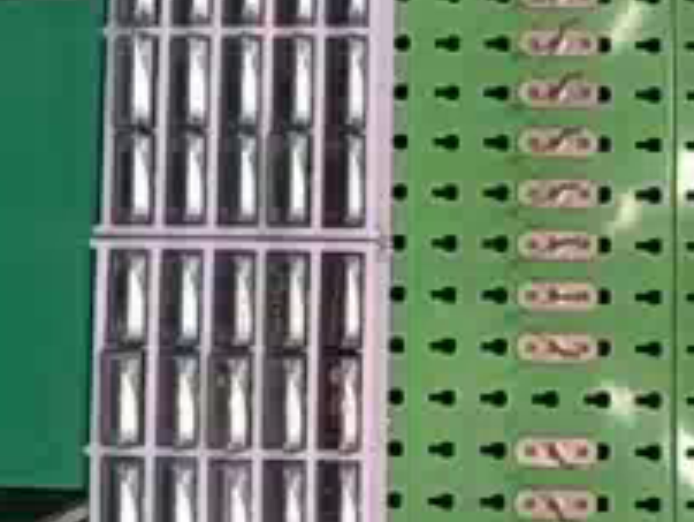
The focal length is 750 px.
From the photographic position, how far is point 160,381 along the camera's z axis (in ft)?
1.96

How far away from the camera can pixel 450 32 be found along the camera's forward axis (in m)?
0.73

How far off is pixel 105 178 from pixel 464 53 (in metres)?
0.35

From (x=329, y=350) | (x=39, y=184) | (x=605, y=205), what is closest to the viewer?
(x=39, y=184)

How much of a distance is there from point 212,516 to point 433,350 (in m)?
0.25

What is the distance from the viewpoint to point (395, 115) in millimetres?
737

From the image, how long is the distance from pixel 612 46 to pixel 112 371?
542 mm

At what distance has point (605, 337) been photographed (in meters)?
0.70

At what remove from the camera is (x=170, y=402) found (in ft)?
1.97

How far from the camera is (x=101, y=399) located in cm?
60.5

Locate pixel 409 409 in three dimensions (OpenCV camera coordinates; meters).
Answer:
(0.062, 0.144, 0.725)

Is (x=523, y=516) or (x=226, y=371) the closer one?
(x=226, y=371)

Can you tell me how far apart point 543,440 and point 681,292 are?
197 millimetres

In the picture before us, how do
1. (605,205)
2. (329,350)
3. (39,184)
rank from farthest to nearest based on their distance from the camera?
(605,205), (329,350), (39,184)

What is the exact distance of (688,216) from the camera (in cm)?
69.2

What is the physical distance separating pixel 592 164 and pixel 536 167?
0.178 ft

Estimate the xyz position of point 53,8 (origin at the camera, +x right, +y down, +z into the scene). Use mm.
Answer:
(-205, -179, 549)

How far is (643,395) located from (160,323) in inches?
17.80

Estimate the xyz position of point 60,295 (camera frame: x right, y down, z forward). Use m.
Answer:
(-0.205, 0.025, 0.571)

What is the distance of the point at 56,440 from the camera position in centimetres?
56.9

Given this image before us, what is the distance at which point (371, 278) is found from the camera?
0.59 metres

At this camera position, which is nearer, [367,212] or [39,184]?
[39,184]

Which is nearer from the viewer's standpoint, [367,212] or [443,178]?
[367,212]
